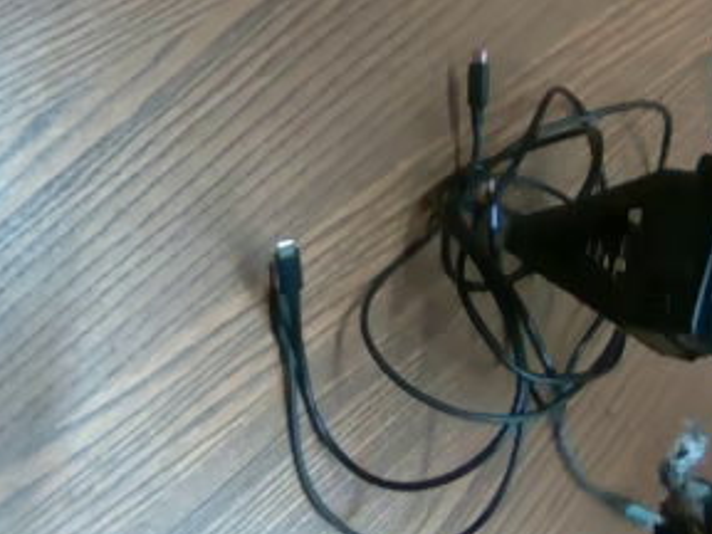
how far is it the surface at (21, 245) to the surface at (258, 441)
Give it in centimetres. 14.8 centimetres
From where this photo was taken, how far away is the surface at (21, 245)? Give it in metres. 0.345 metres
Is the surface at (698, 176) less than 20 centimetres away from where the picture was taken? Nope
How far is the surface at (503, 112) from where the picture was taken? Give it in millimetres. 489 millimetres
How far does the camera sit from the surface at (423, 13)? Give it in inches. 18.2 inches
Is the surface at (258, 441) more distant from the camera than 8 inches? Yep
